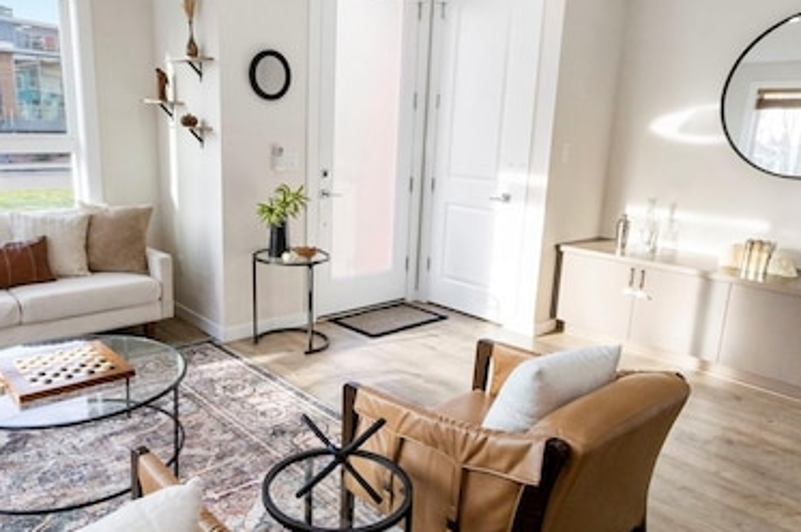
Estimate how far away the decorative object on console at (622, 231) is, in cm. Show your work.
Edges: (624, 212), (620, 254)
True span: about 27.0 cm
Span in the image = sqrt((624 - 620)^2 + (254 - 212)^2) = 42 px
Focal length: about 640 px
Depth = focal length * true span / span in the image = 640 * 27.0 / 42 = 411.4 cm
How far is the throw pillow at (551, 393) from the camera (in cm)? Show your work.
Edges: (481, 426), (618, 346)
True span: about 39.4 cm
Span in the image = sqrt((618 - 481)^2 + (426 - 346)^2) = 159 px
Depth = focal length * true span / span in the image = 640 * 39.4 / 159 = 158.6 cm
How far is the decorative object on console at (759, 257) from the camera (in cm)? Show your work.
Edges: (761, 239), (751, 281)
True span: about 24.0 cm
Span in the image = sqrt((761 - 751)^2 + (281 - 239)^2) = 43 px
Depth = focal length * true span / span in the image = 640 * 24.0 / 43 = 357.2 cm
